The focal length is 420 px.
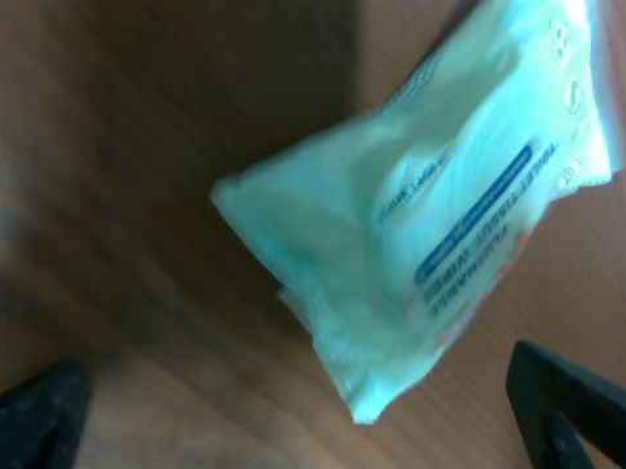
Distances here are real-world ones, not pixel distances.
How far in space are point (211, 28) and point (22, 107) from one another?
1.79 inches

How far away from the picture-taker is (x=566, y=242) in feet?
0.644

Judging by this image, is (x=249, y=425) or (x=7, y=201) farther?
(x=249, y=425)

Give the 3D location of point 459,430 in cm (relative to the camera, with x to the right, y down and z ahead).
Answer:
(6.0, 8.1, 17.8)

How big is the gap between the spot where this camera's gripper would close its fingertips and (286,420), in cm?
4.2

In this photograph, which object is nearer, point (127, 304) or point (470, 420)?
point (127, 304)

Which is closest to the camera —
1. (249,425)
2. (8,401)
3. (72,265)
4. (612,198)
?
(8,401)

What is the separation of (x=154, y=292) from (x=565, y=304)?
0.188 meters

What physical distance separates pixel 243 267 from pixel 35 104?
61 millimetres

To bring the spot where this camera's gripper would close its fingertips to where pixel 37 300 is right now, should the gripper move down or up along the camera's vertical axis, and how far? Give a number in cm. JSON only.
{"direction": "up", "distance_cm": 2.0}

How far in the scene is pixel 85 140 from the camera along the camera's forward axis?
8.9 cm

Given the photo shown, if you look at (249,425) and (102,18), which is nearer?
(102,18)

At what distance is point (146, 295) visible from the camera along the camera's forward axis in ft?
0.332

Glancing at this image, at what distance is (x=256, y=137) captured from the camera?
110mm

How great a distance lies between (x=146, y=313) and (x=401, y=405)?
10.1 centimetres

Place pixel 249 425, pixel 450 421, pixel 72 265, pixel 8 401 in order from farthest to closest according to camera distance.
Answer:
pixel 450 421
pixel 249 425
pixel 72 265
pixel 8 401

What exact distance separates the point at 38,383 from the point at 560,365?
98 millimetres

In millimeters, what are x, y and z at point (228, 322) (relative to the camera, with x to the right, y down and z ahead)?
(-23, 24, 114)

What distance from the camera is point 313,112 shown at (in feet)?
0.385

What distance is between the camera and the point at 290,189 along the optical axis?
107mm

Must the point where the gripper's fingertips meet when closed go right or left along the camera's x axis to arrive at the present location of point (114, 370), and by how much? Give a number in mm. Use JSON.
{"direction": "left", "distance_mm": 42}

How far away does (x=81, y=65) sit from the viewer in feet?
0.282

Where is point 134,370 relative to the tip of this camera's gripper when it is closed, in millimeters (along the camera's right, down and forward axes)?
(-38, 0, 8)

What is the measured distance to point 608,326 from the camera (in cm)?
23.0

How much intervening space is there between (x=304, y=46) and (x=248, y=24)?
1.7 cm

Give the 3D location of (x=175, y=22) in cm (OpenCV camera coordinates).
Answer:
(-3.2, -4.9, 9.5)

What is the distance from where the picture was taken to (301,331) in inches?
5.02
